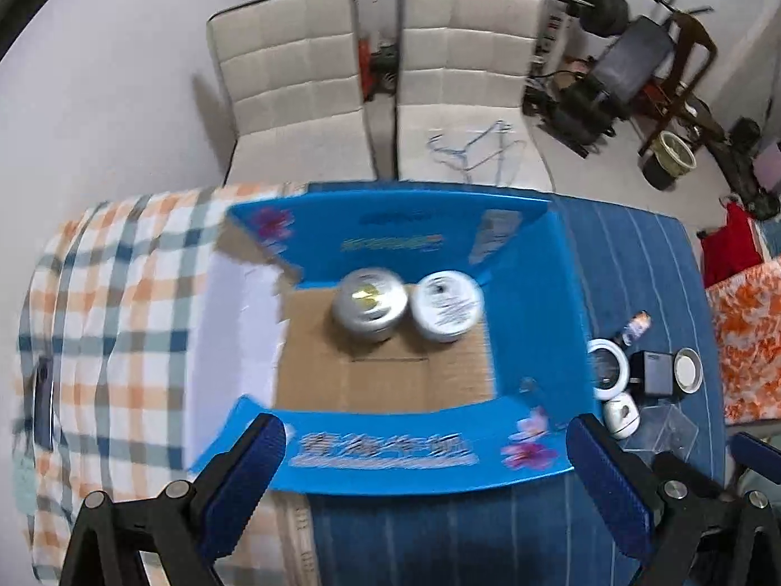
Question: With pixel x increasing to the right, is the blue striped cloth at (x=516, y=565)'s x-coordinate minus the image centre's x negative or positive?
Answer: positive

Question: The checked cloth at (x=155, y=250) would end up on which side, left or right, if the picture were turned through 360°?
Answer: left

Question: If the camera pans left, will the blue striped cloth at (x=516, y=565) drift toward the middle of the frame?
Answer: no

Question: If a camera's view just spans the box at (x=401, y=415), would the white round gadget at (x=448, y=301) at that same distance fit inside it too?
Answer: yes

